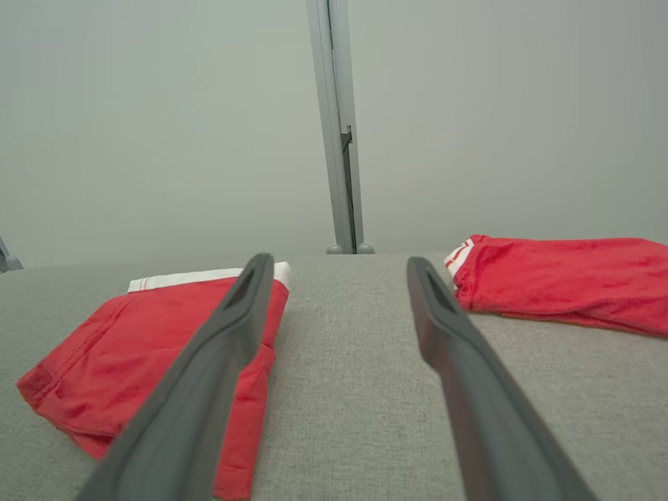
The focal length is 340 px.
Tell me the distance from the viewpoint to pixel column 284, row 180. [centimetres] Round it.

74

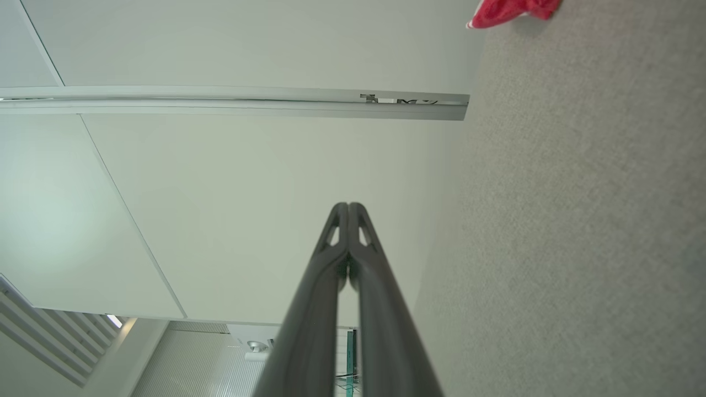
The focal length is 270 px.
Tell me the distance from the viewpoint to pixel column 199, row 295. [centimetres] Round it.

113

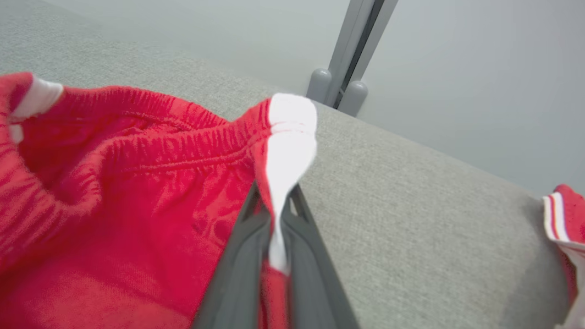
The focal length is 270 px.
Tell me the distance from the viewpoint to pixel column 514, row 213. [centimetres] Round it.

23

